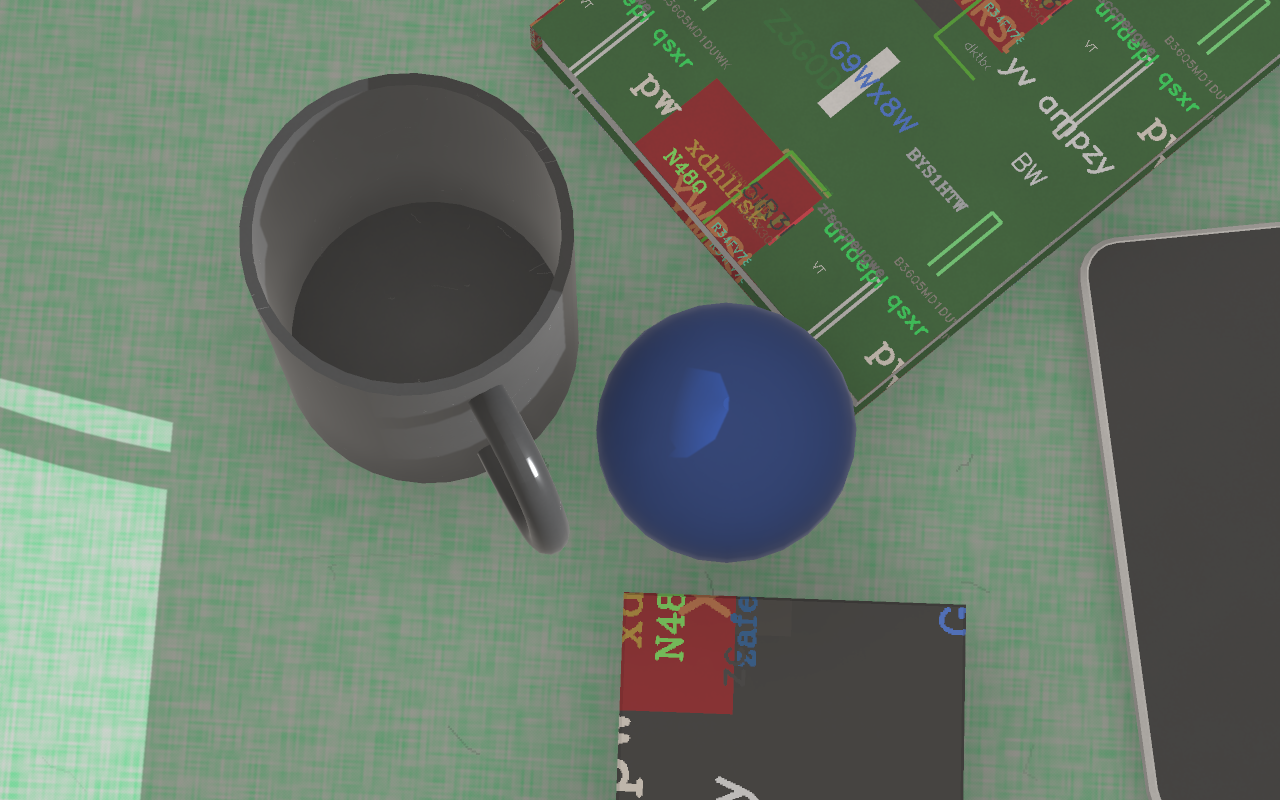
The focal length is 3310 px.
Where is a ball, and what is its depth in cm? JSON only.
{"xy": [726, 432], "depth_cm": 81.7}
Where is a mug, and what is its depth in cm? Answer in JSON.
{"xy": [420, 284], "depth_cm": 88.9}
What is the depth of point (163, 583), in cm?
87.4
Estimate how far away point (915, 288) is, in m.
0.874
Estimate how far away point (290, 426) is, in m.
0.884
